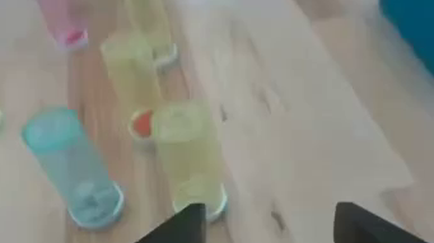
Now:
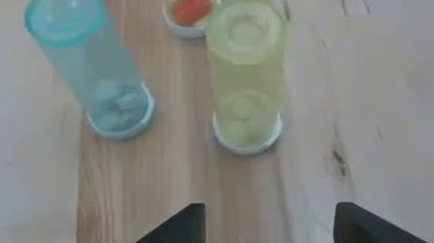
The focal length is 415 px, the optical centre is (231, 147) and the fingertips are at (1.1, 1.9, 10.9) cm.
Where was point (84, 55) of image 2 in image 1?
[66, 158]
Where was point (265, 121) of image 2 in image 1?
[213, 195]
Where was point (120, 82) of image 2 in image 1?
[95, 182]
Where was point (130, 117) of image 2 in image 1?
[105, 209]
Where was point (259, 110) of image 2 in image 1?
[207, 188]
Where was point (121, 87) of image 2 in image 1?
[97, 186]
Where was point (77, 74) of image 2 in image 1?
[60, 174]
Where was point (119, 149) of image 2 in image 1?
[97, 238]
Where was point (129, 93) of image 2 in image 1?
[103, 190]
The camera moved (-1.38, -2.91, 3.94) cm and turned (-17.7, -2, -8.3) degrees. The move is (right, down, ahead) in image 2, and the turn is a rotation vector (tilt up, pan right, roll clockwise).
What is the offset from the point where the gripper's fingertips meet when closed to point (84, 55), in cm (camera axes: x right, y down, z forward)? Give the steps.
In image 1: (66, 158)
Lens distortion: small
Without the rotation = (66, 158) rotated by (17.7, 2, 8.3) degrees = (85, 3)
Shift in y = 3 - 55 = -52 px
Pixels from centre = 3 - 147 = -144 px
Depth = (focal length * move down - pixels from centre * move ahead) / shift = (415 * (-2.91) - (-144) * 3.94) / (-52) = (-1207.65 - (-567.36)) / (-52) = -640.29 / (-52) = 12.3 cm
Right of the camera = (x - centre x) * depth / focal length = (84 - 231) * 12.3 / 415 = -4.4 cm
Down from the camera = (y - centre y) * depth / focal length = (55 - 147) * 12.3 / 415 = -2.7 cm
Offset = (right, down, depth) - fingertips = (-4.4, -2.7, 12.3) - (1.1, 1.9, 10.9) = (-5.5, -4.6, 1.4) cm
Between the fingers? no
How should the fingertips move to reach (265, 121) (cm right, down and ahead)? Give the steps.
In image 1: (213, 195)
Lens distortion: small
Without the rotation = (213, 195) rotated by (17.7, 2, 8.3) degrees = (230, 64)
Shift in y = 64 - 121 = -57 px
Pixels from centre = 64 - 147 = -83 px
Depth = (focal length * move down - pixels from centre * move ahead) / shift = (415 * (-2.91) - (-83) * 3.94) / (-57) = (-1207.65 - (-327.02)) / (-57) = -880.63 / (-57) = 15.4 cm
Right of the camera = (x - centre x) * depth / focal length = (265 - 231) * 15.4 / 415 = 1.3 cm
Down from the camera = (y - centre y) * depth / focal length = (121 - 147) * 15.4 / 415 = -1.0 cm
Offset = (right, down, depth) - fingertips = (1.3, -1.0, 15.4) - (1.1, 1.9, 10.9) = (0.2, -2.9, 4.5) cm
Between the fingers? no
